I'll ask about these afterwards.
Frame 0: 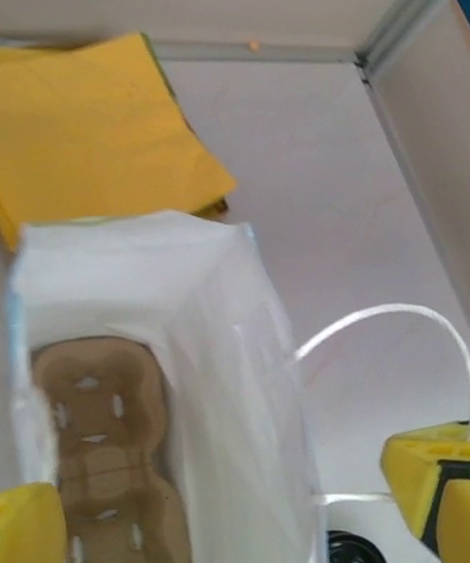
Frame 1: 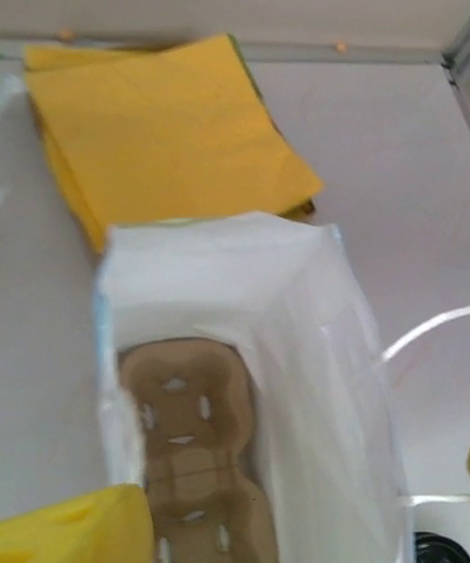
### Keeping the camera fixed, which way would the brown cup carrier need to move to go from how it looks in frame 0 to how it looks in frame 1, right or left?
right

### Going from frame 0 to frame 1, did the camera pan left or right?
left

